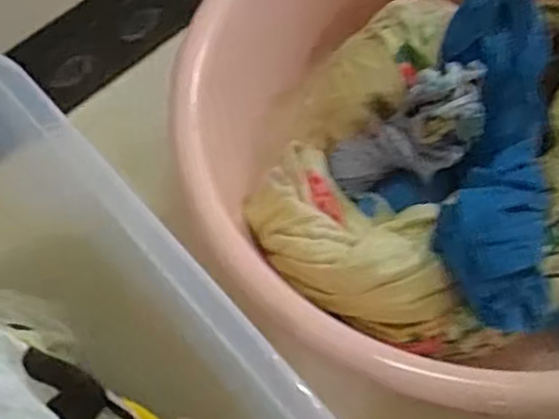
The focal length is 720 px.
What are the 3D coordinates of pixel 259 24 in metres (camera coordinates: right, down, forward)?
(-0.023, -0.213, 0.828)

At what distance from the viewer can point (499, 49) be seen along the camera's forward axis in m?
0.661

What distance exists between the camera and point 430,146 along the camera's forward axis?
667 mm

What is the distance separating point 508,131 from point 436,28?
0.126 meters

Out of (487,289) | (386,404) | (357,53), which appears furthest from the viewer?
(357,53)

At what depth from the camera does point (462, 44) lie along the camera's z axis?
2.212ft

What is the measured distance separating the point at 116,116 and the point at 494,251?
480 mm

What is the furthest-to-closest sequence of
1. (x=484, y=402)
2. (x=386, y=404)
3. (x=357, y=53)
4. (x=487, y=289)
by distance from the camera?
(x=357, y=53) → (x=386, y=404) → (x=487, y=289) → (x=484, y=402)

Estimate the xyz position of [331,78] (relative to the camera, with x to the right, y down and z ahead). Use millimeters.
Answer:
(56, -141, 776)

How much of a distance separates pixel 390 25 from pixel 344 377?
35.0cm

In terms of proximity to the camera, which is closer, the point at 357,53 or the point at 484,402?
the point at 484,402

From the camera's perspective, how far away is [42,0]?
2.394 feet

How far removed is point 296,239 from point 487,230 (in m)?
0.164

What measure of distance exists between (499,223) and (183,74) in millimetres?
304

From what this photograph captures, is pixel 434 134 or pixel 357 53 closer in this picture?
pixel 434 134

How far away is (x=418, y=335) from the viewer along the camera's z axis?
2.094 ft

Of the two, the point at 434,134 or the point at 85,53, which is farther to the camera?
the point at 85,53

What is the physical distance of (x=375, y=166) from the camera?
26.99 inches

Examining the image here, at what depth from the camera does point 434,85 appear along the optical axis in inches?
25.60

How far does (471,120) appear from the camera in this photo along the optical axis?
655mm

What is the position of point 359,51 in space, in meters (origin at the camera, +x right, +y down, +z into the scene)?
(0.083, -0.164, 0.747)

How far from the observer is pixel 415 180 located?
0.680 metres

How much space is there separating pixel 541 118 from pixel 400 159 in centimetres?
14.7
